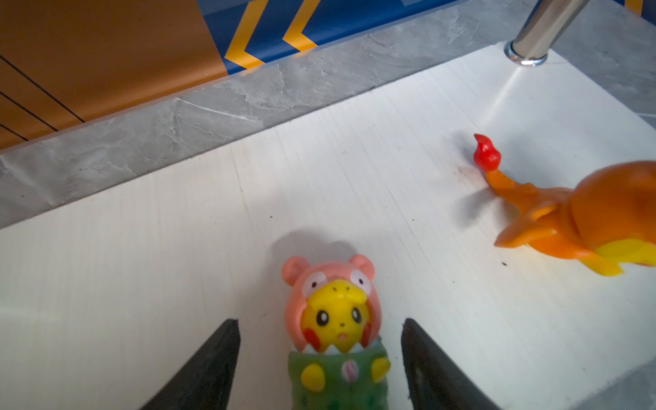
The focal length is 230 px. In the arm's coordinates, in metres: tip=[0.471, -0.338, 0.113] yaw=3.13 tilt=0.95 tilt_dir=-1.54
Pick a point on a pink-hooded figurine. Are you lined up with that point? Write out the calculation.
Pink-hooded figurine: pixel (333, 311)
Where the gripper would land, going straight down: (317, 333)
Error right in the picture ≈ 0.007 m
Error up in the picture ≈ 0.007 m
Picture right, in the arm's axes = (cos(yaw), sin(yaw)) = (cos(3.13), sin(3.13)) = (-1.000, 0.012)
Picture up, in the arm's axes = (-sin(yaw), cos(yaw)) = (-0.012, -1.000)
Move = error right * picture right + error up * picture up = 0.007 * (-1.000, 0.012) + 0.007 * (-0.012, -1.000) = (-0.007, -0.007) m
Goal = tip + move = (0.471, -0.338) + (-0.007, -0.007) = (0.464, -0.345) m
Length of the move = sqrt((-0.007)^2 + (-0.007)^2) = 0.010 m
Lined up (within 0.02 m)? 0.010 < 0.02, so yes
